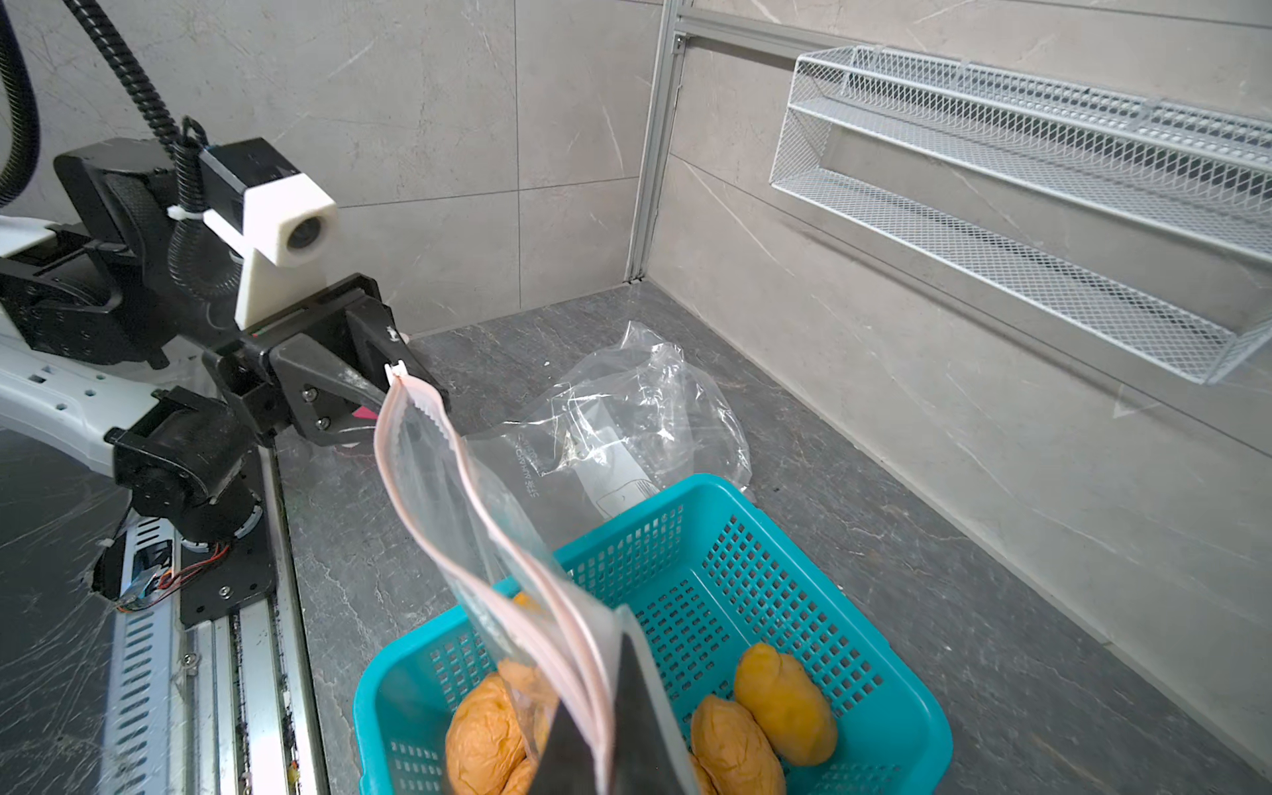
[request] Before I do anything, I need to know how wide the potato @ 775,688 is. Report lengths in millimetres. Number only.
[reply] 54
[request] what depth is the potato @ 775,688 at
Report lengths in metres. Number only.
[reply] 0.357
